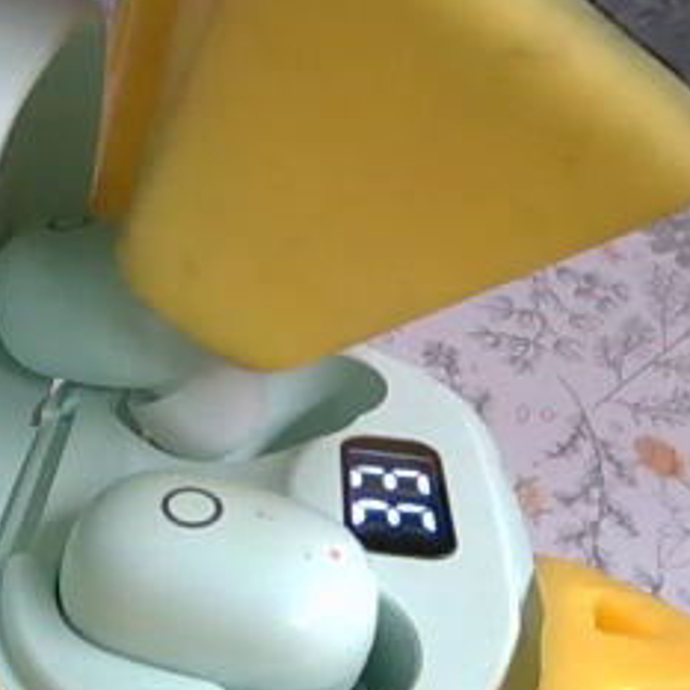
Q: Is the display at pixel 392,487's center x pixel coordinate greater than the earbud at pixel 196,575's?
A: yes
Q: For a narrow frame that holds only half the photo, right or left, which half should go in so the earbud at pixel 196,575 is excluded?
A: right
